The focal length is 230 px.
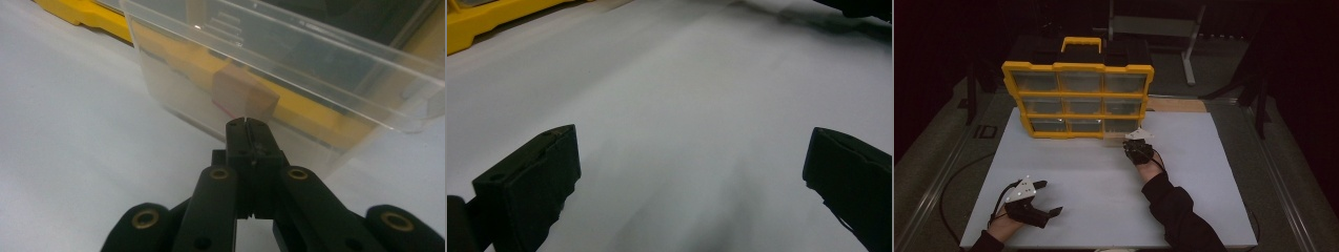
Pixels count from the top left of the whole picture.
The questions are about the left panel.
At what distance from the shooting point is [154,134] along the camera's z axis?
157mm

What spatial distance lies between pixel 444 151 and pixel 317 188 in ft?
0.550

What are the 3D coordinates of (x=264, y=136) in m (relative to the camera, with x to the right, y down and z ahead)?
(0.017, 0.004, 0.088)

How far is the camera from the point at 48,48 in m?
0.199

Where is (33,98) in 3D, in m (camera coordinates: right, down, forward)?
(-0.140, -0.019, 0.167)

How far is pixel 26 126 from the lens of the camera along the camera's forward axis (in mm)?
153

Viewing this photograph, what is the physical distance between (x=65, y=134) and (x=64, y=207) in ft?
0.167

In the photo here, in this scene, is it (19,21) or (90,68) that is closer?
(90,68)

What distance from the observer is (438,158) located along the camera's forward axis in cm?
16.1

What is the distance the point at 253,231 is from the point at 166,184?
0.057m

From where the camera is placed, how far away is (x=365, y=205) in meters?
0.139

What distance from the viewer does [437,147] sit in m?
0.167

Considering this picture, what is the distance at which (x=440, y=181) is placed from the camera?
0.151m

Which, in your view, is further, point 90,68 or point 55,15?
point 55,15

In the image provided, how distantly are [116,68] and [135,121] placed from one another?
5.9cm

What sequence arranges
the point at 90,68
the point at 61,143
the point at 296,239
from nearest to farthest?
the point at 296,239 < the point at 61,143 < the point at 90,68

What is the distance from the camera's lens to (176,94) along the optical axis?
0.151 metres
